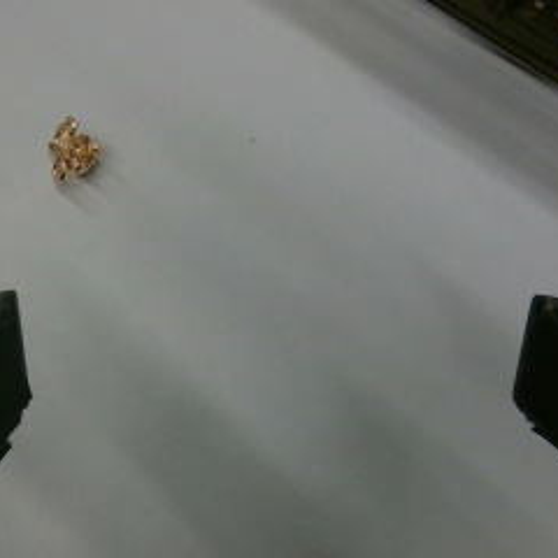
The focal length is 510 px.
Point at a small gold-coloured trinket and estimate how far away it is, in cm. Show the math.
Pixel: (73, 149)
Endpoints: (71, 117), (77, 174)
Size in pixels = sqrt((77 - 71)^2 + (174 - 117)^2) = 57 px
Real size: about 1.7 cm
Distance from the camera = focal length * real size / size in pixels = 510 * 1.7 / 57 = 15.2 cm
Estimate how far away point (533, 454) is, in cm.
12.3
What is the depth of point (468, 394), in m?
0.128
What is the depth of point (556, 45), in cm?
15.4
